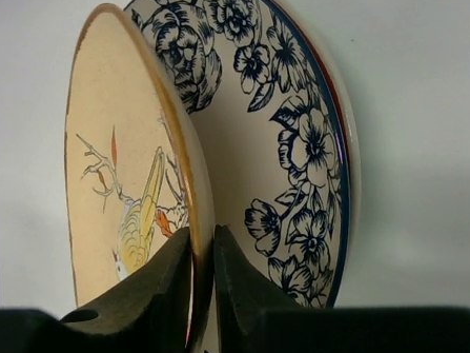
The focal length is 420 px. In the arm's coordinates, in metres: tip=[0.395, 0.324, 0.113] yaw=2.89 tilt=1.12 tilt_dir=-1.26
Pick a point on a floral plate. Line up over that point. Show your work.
Floral plate: at (284, 138)
Spot straight below the gripper: (278, 227)
Error right in the picture ~ 0.006 m
Error up in the picture ~ 0.037 m
Picture right, in the arm's axes = (cos(yaw), sin(yaw)) = (cos(2.89), sin(2.89)) = (-0.969, 0.249)
Picture up, in the arm's axes = (-sin(yaw), cos(yaw)) = (-0.249, -0.969)
Move = error right * picture right + error up * picture up = 0.006 * (-0.969, 0.249) + 0.037 * (-0.249, -0.969) = (-0.015, -0.034) m
Target = tip + move = (0.395, 0.324) + (-0.015, -0.034) = (0.380, 0.290) m
Distance to move = sqrt((-0.015)**2 + (-0.034)**2) = 0.037 m
Already lined up (within 0.02 m)? 0.037 >= 0.02, so no
